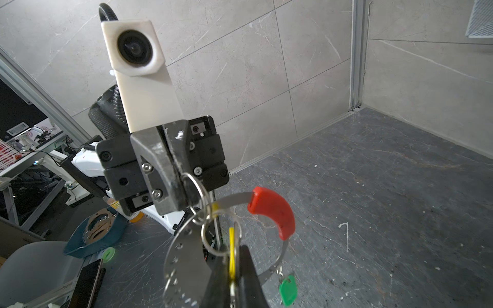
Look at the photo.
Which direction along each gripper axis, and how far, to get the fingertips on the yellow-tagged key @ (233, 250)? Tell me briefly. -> 0.000 m left, 0.012 m up and 0.007 m back, gripper frame.
